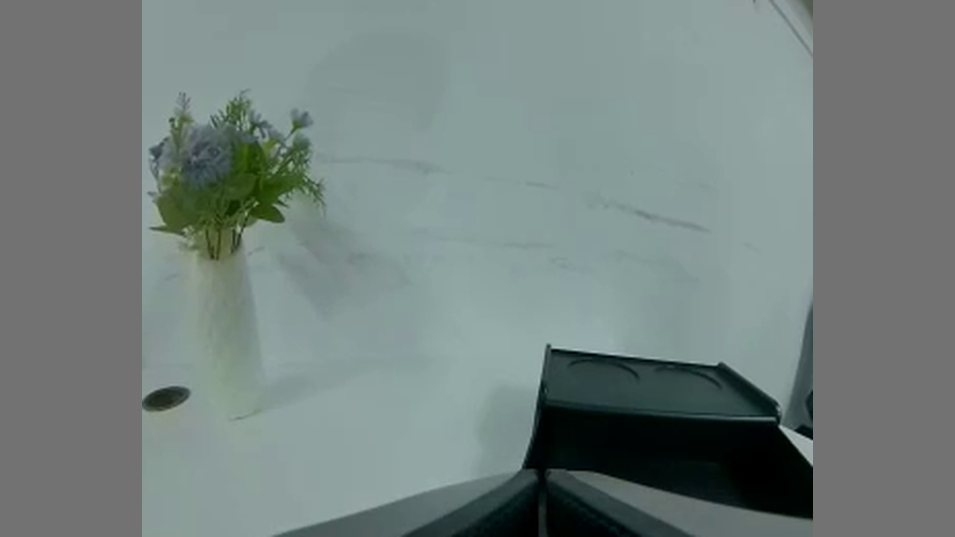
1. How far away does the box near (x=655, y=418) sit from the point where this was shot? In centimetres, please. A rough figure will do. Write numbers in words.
Twenty-two centimetres
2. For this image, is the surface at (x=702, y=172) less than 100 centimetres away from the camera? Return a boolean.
True
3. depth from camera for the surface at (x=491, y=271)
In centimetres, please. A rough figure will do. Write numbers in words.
Fifty-two centimetres
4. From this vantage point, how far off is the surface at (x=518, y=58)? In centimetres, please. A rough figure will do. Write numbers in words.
Fifty centimetres
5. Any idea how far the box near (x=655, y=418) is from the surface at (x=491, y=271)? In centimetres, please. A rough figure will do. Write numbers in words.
Thirty-five centimetres
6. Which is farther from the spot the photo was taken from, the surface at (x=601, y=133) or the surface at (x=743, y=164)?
The surface at (x=743, y=164)
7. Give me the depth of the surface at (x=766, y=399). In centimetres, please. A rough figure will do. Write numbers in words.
Twenty centimetres
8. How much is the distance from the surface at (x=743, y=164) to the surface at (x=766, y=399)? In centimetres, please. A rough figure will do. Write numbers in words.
Eighty-four centimetres
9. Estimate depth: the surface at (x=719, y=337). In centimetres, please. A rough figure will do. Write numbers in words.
Seventy-four centimetres
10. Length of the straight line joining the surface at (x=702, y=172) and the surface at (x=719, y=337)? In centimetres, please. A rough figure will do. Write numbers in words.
Forty-nine centimetres
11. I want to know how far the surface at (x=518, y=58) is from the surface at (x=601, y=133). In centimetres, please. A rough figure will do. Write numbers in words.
Twenty centimetres
